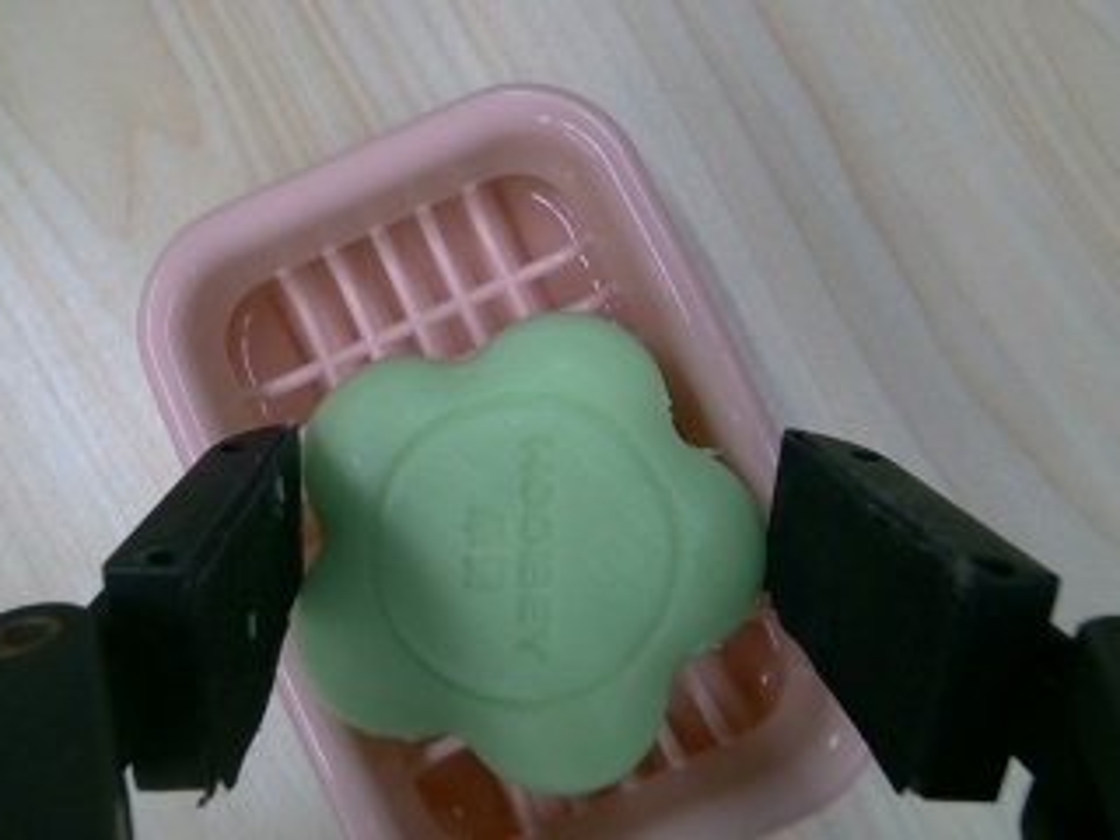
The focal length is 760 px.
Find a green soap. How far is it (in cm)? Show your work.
Pixel: (540, 558)
Edges: (518, 783), (544, 315)
Size in pixels = √((544 − 518)² + (783 − 315)²) = 469 px
True size ≈ 6.1 cm
Distance = focal length × true size ÷ size in pixels = 760 × 6.1 ÷ 469 = 9.9 cm
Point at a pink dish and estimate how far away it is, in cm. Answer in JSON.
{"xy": [484, 218], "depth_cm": 13.3}
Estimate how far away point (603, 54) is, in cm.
15.5
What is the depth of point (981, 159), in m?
0.152
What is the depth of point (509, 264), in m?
0.136
